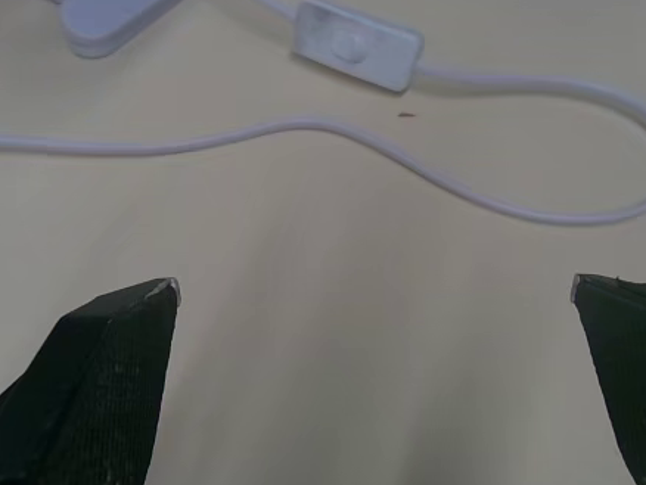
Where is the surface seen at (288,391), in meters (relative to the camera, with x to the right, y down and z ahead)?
(-0.011, 0.046, 0.181)

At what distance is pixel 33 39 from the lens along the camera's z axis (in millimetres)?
282

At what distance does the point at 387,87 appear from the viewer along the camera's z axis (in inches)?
9.87

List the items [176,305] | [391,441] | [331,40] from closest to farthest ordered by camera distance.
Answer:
1. [176,305]
2. [391,441]
3. [331,40]

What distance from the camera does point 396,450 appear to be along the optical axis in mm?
170

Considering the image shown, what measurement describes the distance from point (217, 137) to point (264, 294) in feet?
0.25

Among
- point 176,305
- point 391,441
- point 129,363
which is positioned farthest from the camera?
point 391,441

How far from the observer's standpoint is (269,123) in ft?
0.80

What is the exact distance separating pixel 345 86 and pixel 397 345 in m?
0.12

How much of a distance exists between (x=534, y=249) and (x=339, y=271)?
0.232 ft

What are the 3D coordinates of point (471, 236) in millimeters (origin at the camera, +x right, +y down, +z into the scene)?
(54, -2, 213)

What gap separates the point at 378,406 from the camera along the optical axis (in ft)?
0.58

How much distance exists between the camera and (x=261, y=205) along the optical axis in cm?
22.2

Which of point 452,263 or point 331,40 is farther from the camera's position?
point 331,40

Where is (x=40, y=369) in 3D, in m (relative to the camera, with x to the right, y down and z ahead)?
(-0.033, 0.015, 0.068)

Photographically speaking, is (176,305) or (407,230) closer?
(176,305)

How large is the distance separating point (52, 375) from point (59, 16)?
0.807 ft

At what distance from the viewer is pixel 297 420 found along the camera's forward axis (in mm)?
176

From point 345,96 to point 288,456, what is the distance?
0.15 metres

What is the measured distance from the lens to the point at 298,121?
24.3 centimetres

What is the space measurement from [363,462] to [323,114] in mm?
143

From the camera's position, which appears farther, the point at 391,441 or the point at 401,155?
the point at 401,155

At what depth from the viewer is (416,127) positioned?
24.3 centimetres
